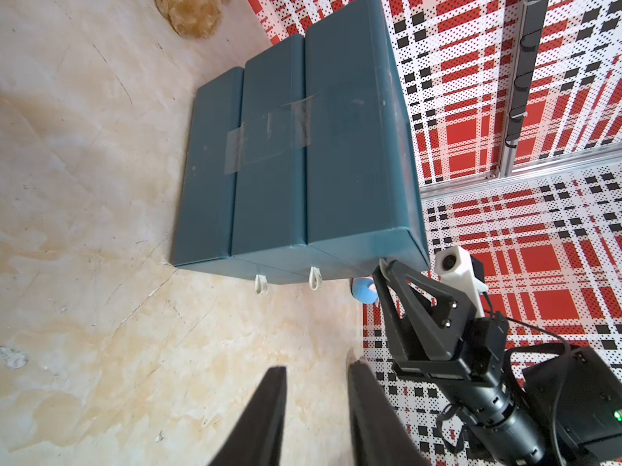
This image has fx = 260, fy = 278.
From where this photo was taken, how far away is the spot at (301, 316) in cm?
about 46.2 centimeters
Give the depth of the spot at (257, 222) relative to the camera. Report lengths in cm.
about 21.7 centimeters
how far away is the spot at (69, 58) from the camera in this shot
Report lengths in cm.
about 20.7 centimeters
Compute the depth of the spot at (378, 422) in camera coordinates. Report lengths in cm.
about 6.5 centimeters
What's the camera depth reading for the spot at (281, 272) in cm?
about 29.4 centimeters
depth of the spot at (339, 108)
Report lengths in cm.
about 20.9 centimeters
